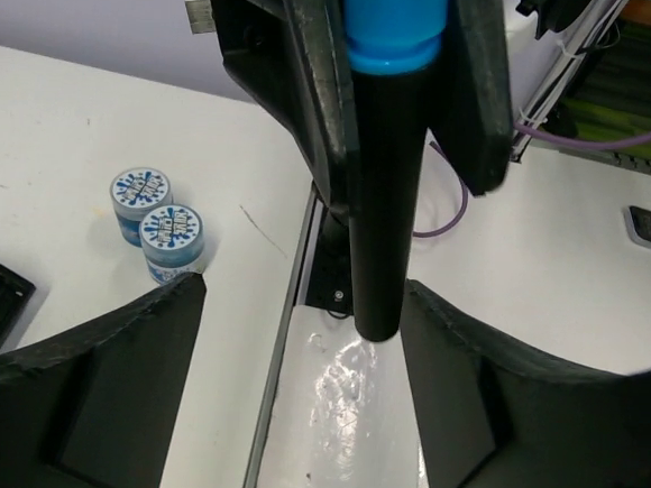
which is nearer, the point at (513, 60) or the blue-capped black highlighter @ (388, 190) The blue-capped black highlighter @ (388, 190) is closer.
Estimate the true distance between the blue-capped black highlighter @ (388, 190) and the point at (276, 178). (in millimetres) About 545 millimetres.
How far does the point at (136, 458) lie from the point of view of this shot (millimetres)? 95 millimetres or so.
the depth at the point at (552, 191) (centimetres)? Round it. About 70 centimetres.
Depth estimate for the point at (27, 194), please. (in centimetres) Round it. Around 53 centimetres.
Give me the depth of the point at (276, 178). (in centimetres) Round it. Looks like 62 centimetres.
